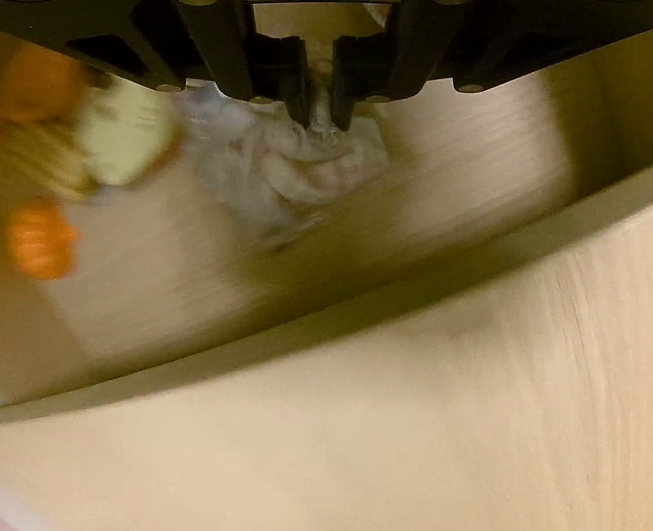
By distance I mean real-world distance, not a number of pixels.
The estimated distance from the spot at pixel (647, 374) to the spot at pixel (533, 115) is 12.8 cm.
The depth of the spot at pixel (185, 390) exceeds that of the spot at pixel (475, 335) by 2.6 cm.
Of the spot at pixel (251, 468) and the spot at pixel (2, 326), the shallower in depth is the spot at pixel (251, 468).
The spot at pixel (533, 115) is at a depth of 18.1 cm.
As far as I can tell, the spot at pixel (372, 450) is 13.9 cm from the camera.
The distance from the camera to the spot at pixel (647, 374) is 11.3 cm.
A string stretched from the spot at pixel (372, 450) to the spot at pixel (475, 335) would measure 5.8 cm.
